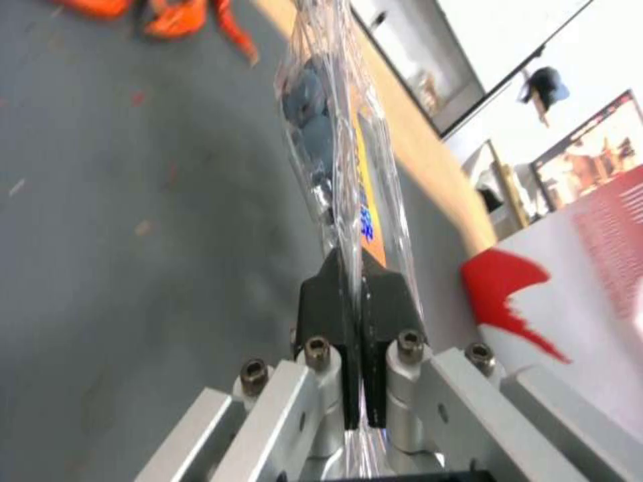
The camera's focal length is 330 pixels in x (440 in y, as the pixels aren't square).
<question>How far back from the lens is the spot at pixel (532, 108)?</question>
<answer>269.7cm.</answer>
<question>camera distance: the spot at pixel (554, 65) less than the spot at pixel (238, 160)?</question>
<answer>Nope.</answer>
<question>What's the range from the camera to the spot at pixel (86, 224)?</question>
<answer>12.8cm.</answer>
